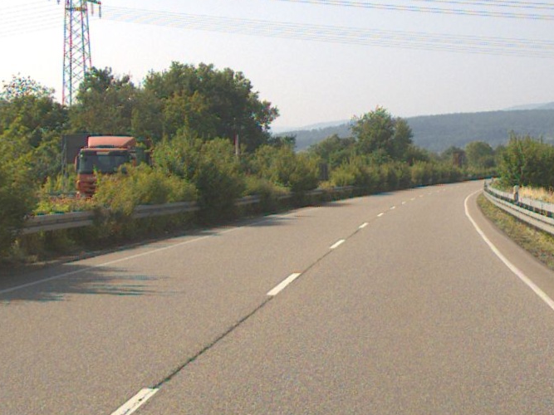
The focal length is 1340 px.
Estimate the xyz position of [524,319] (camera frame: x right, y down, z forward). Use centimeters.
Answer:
(279, 121, 1495)

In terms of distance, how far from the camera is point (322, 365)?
446 inches

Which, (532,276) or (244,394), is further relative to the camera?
(532,276)

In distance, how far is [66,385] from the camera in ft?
34.1

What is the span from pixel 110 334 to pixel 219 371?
3.09 metres

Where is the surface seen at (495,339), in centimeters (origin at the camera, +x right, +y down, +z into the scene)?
(215, 125, 1311)

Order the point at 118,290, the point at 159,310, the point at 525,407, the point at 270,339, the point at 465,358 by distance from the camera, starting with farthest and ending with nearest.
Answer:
the point at 118,290 > the point at 159,310 > the point at 270,339 > the point at 465,358 > the point at 525,407

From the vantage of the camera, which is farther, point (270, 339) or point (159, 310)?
point (159, 310)

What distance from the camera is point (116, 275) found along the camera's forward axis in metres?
22.9

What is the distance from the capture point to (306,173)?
240 feet

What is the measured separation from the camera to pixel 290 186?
69.3 meters

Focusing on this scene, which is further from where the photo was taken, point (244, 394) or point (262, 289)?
point (262, 289)

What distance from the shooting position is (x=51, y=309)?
16719 millimetres

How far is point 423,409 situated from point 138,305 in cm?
839

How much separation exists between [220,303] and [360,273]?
581 cm

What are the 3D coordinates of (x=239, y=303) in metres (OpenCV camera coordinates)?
(-0.46, 1.16, 17.23)

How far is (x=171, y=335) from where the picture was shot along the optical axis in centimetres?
1363

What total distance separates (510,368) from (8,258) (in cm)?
1458

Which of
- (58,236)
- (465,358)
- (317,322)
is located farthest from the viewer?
(58,236)

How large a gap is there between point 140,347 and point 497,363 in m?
3.41

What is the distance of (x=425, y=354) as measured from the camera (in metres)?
12.0

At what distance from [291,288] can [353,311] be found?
11.7 feet

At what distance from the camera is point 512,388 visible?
32.6 ft
